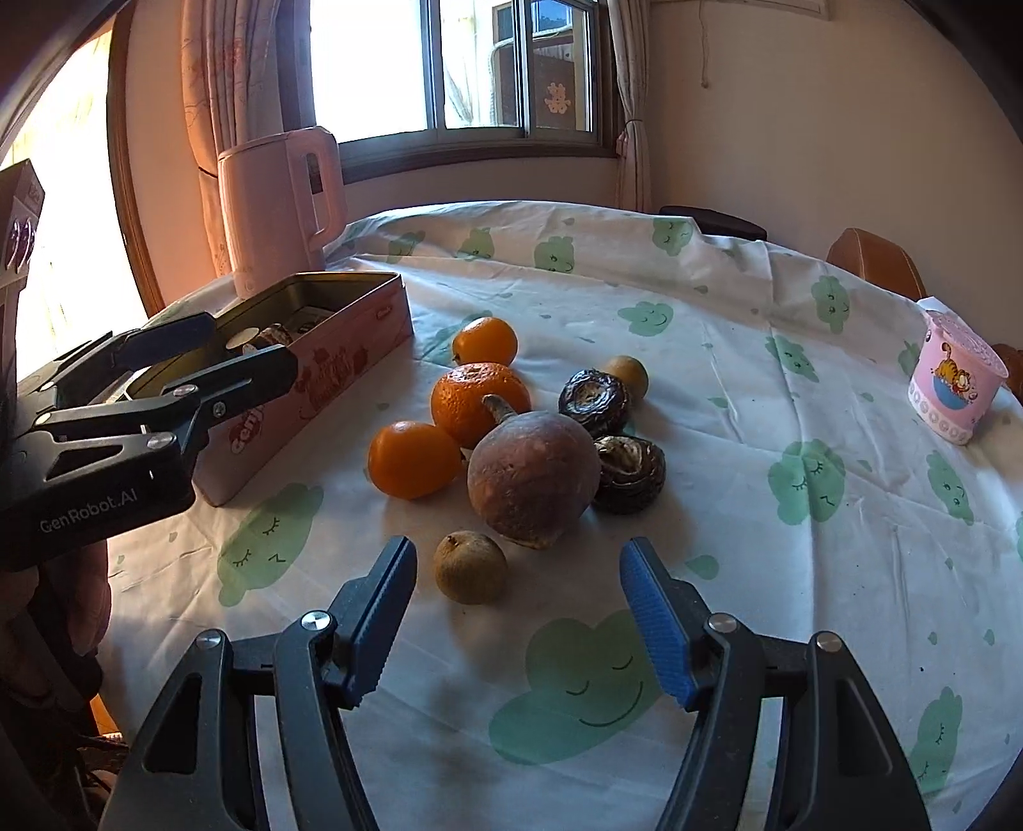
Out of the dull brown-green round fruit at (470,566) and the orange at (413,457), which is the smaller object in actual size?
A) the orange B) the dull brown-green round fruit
B) the dull brown-green round fruit
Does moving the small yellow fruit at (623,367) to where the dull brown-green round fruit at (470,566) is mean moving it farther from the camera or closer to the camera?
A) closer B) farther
A) closer
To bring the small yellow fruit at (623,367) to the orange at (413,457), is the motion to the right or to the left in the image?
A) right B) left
B) left
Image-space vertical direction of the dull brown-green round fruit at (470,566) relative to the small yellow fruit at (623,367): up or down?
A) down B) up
A) down
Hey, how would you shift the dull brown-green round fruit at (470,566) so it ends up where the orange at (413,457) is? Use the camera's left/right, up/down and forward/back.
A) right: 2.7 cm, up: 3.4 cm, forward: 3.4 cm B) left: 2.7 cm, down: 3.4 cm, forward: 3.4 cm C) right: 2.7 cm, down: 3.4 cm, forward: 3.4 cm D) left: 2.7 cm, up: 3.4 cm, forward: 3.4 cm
D) left: 2.7 cm, up: 3.4 cm, forward: 3.4 cm
